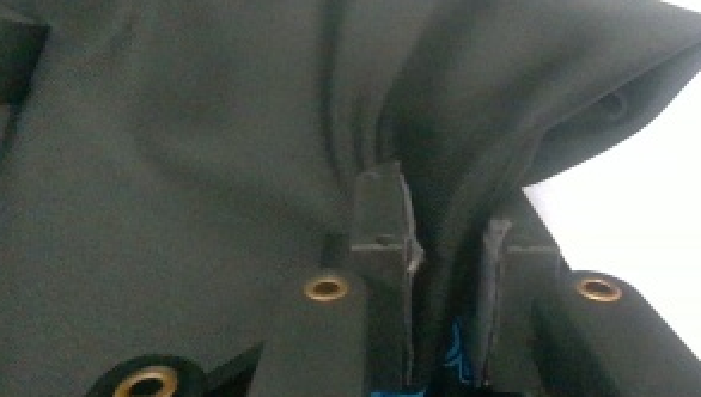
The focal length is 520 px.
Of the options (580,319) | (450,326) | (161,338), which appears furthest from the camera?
(161,338)

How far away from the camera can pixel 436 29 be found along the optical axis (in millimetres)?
100

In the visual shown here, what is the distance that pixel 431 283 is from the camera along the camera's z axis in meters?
0.088

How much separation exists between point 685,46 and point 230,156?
99 millimetres

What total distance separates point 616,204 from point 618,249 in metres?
0.013

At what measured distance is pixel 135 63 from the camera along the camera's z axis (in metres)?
0.156

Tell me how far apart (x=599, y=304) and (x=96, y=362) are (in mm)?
105

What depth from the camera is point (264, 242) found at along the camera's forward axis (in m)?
0.118

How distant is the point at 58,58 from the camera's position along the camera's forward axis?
16.9 centimetres

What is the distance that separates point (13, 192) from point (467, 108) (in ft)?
0.423

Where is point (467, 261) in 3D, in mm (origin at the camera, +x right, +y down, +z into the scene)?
(20, 11, 88)

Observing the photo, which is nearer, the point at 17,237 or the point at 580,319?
the point at 580,319

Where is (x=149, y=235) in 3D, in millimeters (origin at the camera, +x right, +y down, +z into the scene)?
(-48, 9, 127)

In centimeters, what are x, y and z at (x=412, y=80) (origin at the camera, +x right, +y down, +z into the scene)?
(1.2, -2.3, 9.9)

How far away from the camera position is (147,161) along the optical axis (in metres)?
0.139

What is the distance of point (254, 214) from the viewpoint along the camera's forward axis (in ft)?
0.397

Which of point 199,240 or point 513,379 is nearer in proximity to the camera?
point 513,379

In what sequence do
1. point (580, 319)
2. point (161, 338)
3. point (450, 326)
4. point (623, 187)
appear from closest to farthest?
point (580, 319)
point (450, 326)
point (161, 338)
point (623, 187)

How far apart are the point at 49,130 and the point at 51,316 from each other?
60 millimetres

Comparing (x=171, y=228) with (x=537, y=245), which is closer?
(x=537, y=245)

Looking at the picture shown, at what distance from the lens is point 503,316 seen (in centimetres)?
7.6

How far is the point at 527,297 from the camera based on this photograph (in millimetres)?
74

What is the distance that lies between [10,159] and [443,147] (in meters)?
0.133
